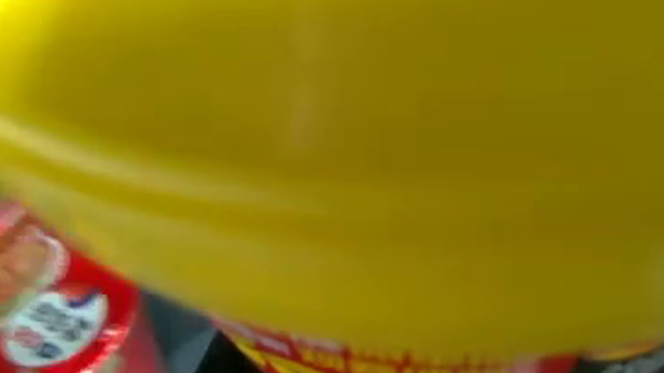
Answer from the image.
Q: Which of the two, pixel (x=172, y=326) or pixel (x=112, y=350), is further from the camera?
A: pixel (x=172, y=326)
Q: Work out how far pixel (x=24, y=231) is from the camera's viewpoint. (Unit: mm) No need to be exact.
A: 345
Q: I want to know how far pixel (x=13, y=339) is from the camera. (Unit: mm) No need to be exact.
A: 299
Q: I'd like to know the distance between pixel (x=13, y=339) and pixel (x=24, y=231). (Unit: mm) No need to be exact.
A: 69
